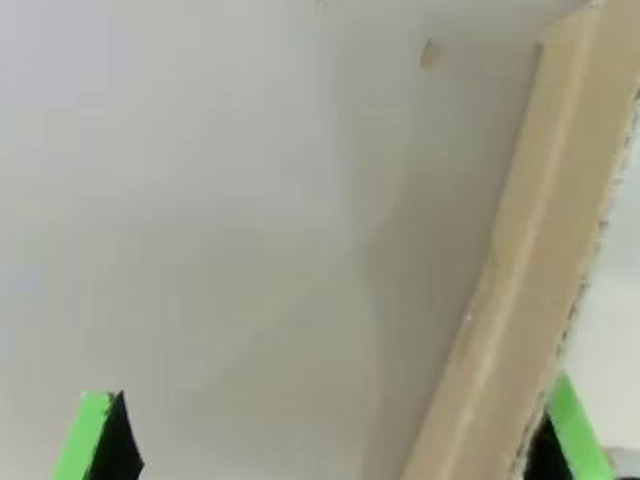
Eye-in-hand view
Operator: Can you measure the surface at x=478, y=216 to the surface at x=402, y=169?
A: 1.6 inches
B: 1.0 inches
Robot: A
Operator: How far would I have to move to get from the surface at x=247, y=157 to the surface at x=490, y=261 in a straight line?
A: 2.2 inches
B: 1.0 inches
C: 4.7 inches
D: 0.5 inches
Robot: C
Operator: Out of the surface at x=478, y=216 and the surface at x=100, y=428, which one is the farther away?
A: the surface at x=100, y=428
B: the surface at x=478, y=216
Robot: B
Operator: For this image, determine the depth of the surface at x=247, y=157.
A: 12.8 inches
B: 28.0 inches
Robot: A
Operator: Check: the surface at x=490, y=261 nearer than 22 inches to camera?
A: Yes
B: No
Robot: A
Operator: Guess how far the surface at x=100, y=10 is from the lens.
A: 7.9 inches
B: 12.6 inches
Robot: B
